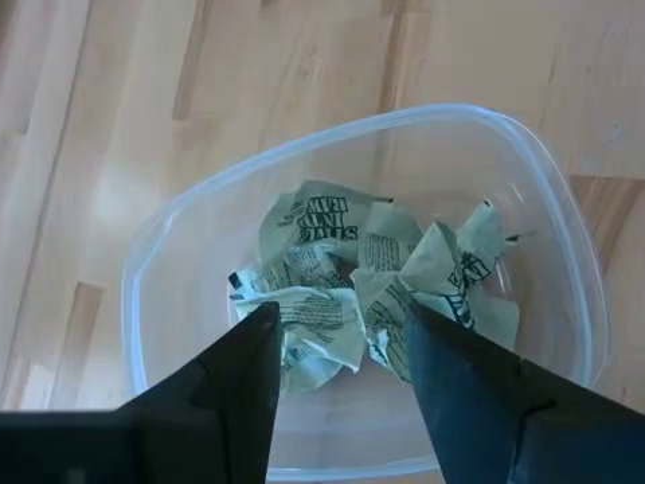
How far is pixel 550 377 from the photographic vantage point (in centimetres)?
6.9

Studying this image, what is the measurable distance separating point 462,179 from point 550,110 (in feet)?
0.119

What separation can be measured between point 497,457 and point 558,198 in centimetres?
10.8

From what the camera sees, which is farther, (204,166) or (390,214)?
(204,166)

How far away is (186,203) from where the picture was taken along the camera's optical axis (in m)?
0.212

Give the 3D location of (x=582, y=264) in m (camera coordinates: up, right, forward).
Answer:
(-0.007, 0.083, 0.141)

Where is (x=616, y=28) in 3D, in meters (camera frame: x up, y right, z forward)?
(0.071, 0.098, 0.149)

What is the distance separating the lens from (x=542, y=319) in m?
0.143

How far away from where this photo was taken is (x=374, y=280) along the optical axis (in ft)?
0.445

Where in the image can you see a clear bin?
[543, 202]

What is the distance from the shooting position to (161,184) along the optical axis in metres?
0.223

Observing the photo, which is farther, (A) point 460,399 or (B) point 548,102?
(B) point 548,102

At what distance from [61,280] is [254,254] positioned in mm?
133

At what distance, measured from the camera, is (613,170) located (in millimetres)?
142

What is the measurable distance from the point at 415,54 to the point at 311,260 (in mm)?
96

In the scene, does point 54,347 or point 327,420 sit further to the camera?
point 54,347

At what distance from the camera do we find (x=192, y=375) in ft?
0.219

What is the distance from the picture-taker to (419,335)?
0.094 meters
